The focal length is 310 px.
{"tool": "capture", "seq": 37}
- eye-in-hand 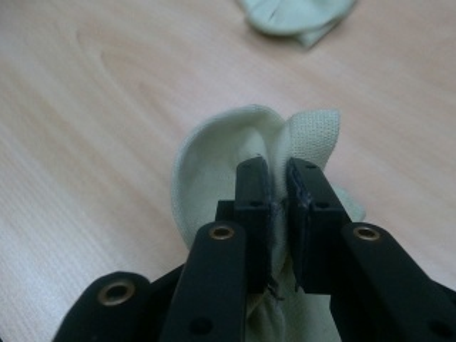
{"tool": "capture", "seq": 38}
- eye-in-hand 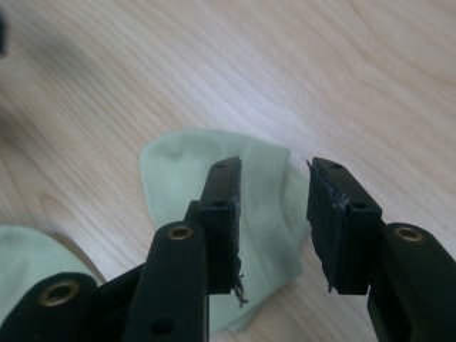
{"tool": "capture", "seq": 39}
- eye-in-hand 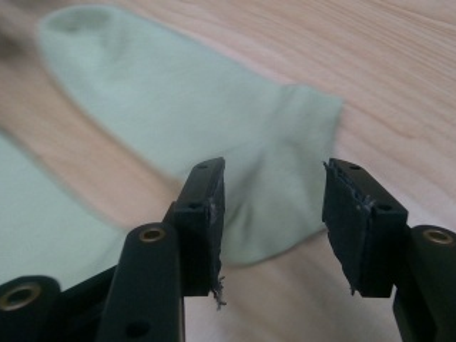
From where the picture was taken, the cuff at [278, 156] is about 15.7 centimeters away.
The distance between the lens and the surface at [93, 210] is 15.4 centimeters.
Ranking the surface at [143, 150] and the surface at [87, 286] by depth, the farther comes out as the surface at [143, 150].
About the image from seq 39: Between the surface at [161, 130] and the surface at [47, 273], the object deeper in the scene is the surface at [161, 130].
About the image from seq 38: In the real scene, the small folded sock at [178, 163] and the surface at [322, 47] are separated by 11.6 centimeters, point to point.
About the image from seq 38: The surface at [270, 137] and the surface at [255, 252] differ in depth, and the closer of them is the surface at [255, 252].
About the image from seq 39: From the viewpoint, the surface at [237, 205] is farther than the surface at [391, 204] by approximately 7.6 centimeters.
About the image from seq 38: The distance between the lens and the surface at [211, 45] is 19.5 centimeters.
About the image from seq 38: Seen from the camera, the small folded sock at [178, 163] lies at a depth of 16.9 centimeters.
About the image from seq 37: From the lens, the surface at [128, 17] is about 22.3 centimeters away.
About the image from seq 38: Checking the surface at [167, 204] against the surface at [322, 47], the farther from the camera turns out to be the surface at [322, 47].
